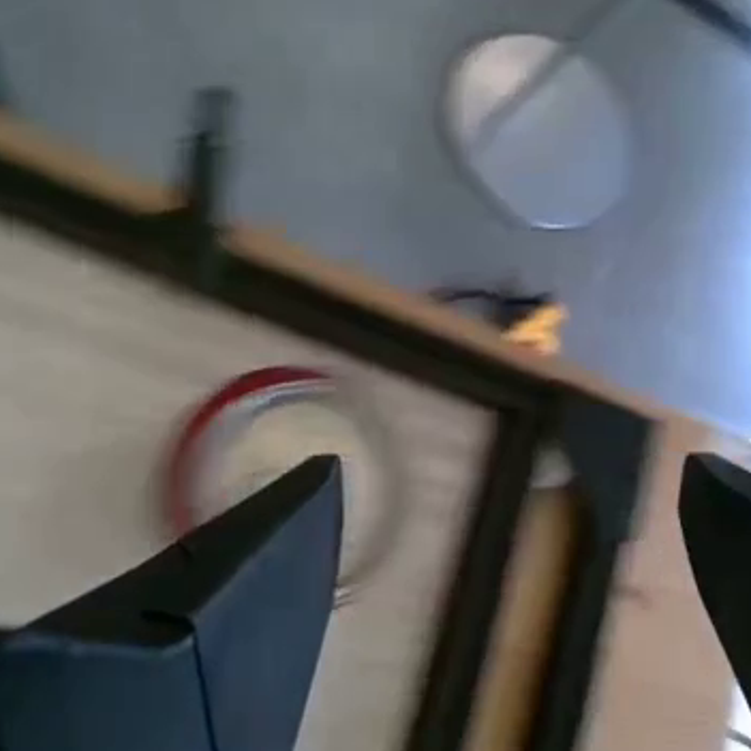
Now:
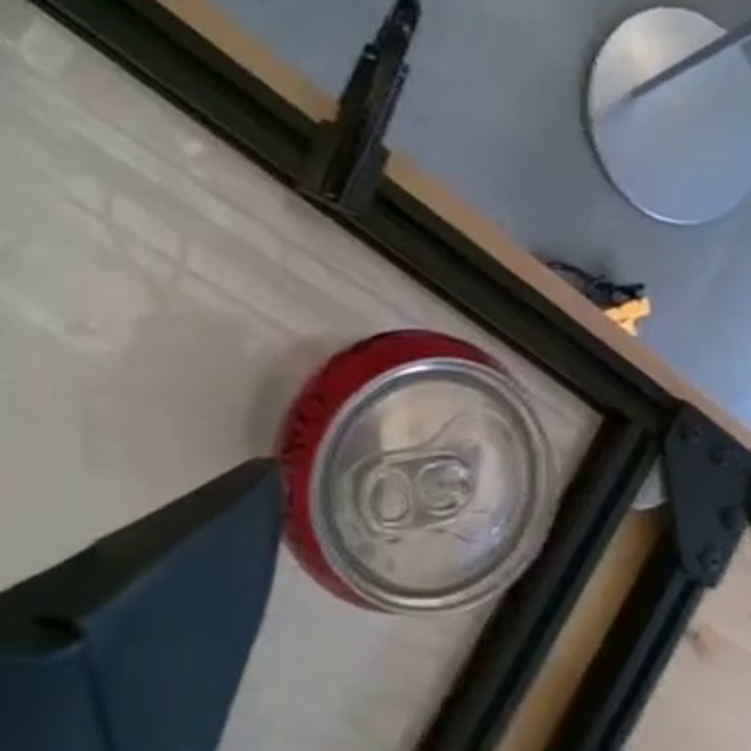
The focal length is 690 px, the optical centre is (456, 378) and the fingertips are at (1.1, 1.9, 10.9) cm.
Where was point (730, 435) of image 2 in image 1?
[621, 404]
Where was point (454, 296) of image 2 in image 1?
[332, 340]
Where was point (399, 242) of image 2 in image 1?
[267, 304]
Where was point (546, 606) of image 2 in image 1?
[486, 597]
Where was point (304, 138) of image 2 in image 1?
[149, 228]
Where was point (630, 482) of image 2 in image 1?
[533, 465]
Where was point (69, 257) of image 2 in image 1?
out of view
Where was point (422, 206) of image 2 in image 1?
[276, 270]
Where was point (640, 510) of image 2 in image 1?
[551, 488]
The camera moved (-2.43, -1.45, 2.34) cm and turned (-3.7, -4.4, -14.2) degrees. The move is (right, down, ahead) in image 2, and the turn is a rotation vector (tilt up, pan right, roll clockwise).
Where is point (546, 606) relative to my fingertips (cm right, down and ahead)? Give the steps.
Match in image 1: (486, 597)
Lens distortion: small
With the camera's turn undone = (486, 597) rotated by (3.7, 4.4, 14.2) degrees = (489, 557)
Parallax in x = 489 − 546 = -57 px
Pixels from centre = 489 − 456 = 33 px
Depth = (focal length × move right − pixels from centre × move ahead) ÷ parallax = (690 × (-2.43) − 33 × 2.34) ÷ (-57) = (-1676.7 − 77.22) ÷ (-57) = -1753.92 ÷ (-57) = 30.8 cm
Right of the camera = (x − centre x) × depth ÷ focal length = (546 − 456) × 30.8 ÷ 690 = 4.0 cm
Down from the camera = (y − centre y) × depth ÷ focal length = (606 − 378) × 30.8 ÷ 690 = 10.2 cm
From the fingertips = (right, down, depth) − fingertips = (4.0, 10.2, 30.8) − (1.1, 1.9, 10.9) = (2.9, 8.3, 19.9) cm
Between the fingers? no
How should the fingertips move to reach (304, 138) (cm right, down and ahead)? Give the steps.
Match in image 1: (149, 228)
Lens distortion: small
With the camera's turn undone = (149, 228) rotated by (3.7, 4.4, 14.2) degrees = (255, 122)
Parallax in x = 255 − 304 = -49 px
Pixels from centre = 255 − 456 = -201 px
Depth = (focal length × move right − pixels from centre × move ahead) ÷ parallax = (690 × (-2.43) − (-201) × 2.34) ÷ (-49) = (-1676.7 − (-470.34)) ÷ (-49) = -1206.36 ÷ (-49) = 24.6 cm
Right of the camera = (x − centre x) × depth ÷ focal length = (304 − 456) × 24.6 ÷ 690 = -5.4 cm
Down from the camera = (y − centre y) × depth ÷ focal length = (138 − 378) × 24.6 ÷ 690 = -8.6 cm
From the fingertips = (right, down, depth) − fingertips = (-5.4, -8.6, 24.6) − (1.1, 1.9, 10.9) = (-6.5, -10.5, 13.7) cm
Between the fingers? no
